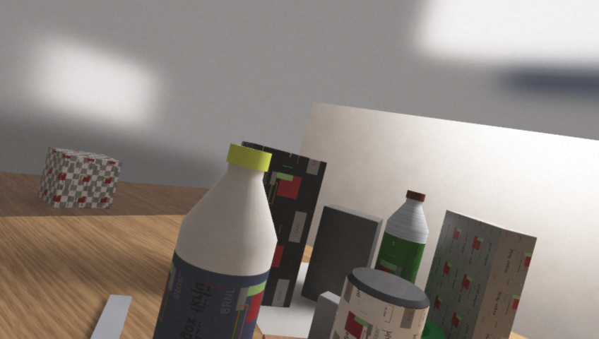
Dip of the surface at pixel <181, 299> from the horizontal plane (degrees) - 90°
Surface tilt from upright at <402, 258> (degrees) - 0°
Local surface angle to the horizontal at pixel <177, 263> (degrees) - 90°
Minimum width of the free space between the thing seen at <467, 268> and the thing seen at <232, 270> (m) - 0.287 metres
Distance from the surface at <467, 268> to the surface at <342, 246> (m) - 0.164 metres
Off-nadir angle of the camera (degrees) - 88°
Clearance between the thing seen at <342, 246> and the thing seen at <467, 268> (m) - 0.096 metres
